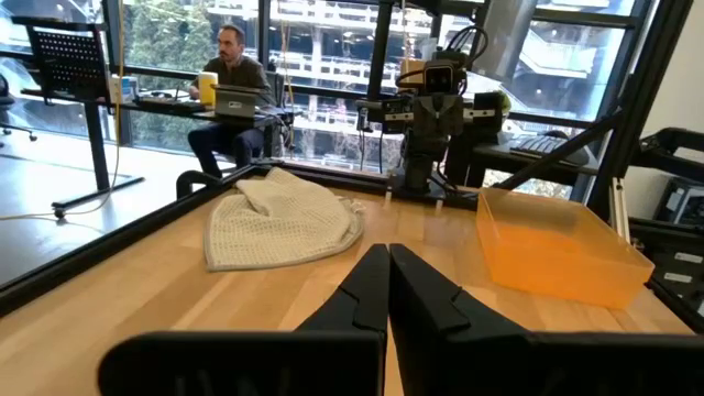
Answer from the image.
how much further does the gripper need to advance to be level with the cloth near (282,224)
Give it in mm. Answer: 400 mm
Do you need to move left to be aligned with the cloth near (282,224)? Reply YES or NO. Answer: YES
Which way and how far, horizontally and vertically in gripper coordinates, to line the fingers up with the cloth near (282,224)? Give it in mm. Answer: 123 mm left, then 162 mm down
